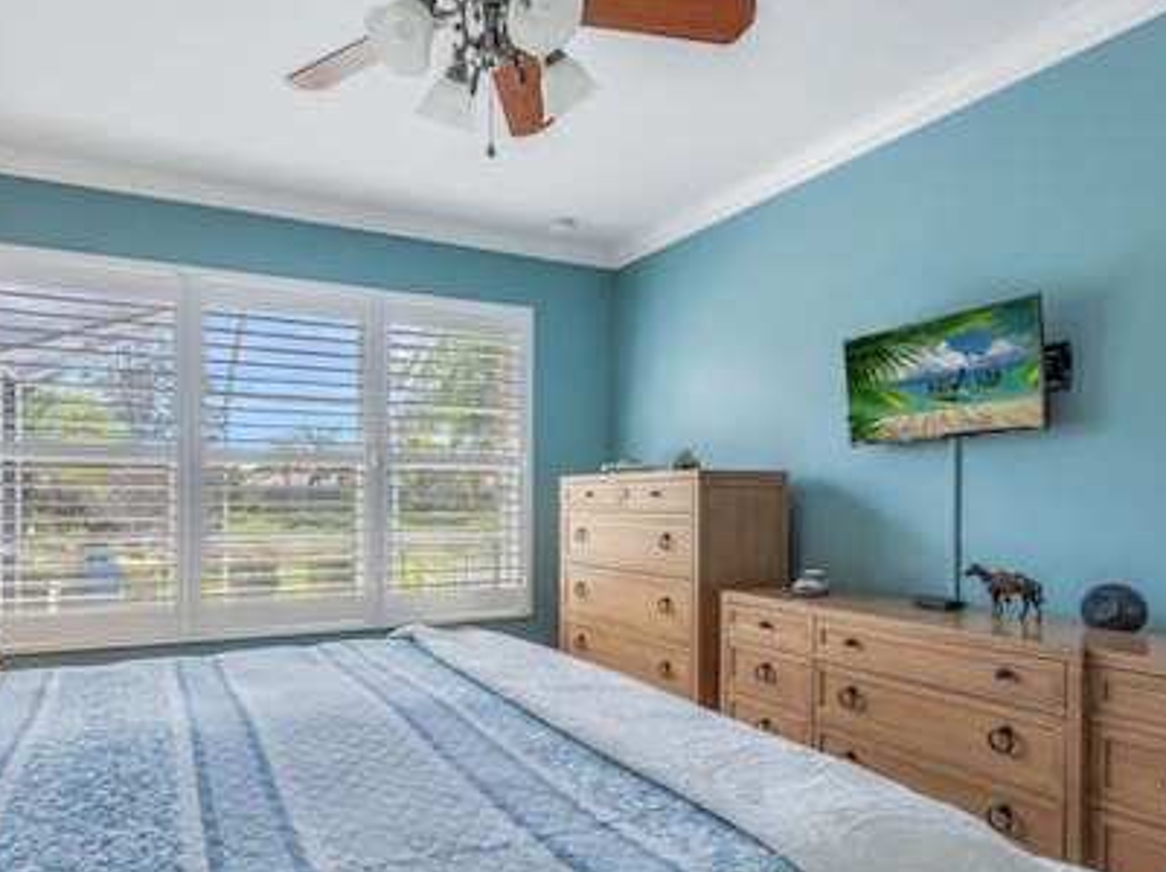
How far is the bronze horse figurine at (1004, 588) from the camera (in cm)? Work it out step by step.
Edge pixels: (963, 574), (1043, 590)
Real size ~ 23.9 cm
Size in the image = sqrt((1043 - 963)**2 + (590 - 574)**2) = 82 px
Focal length ~ 780 px
Distance from the camera = focal length * real size / size in the image = 780 * 23.9 / 82 = 227.3 cm
